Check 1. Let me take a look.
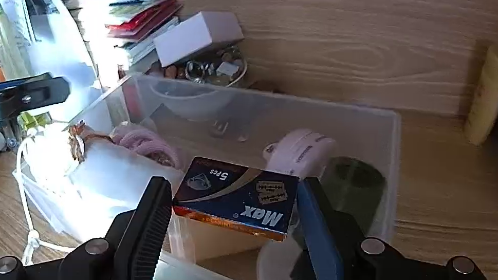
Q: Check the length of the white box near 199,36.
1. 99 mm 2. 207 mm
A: 1
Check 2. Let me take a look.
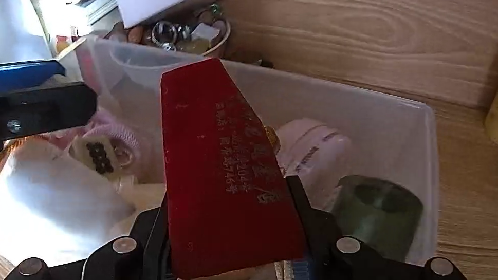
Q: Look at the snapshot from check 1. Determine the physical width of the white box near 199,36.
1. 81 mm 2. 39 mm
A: 2
